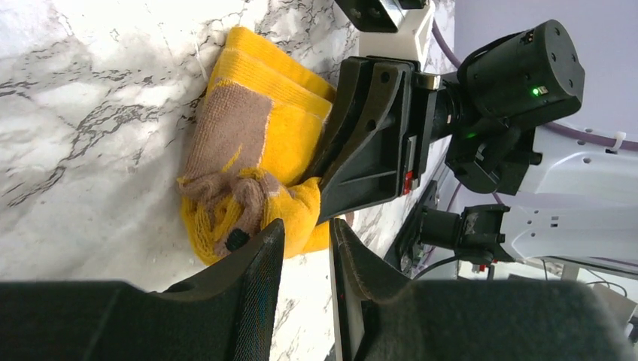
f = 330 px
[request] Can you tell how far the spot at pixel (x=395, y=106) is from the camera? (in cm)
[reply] 22.3cm
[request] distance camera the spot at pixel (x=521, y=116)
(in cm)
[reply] 25.8cm
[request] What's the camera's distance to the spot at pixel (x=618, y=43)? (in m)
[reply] 0.539m
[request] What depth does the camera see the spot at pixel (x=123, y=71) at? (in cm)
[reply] 14.2cm
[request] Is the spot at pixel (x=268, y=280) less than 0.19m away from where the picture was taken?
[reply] yes
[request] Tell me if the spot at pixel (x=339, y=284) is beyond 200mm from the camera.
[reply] no
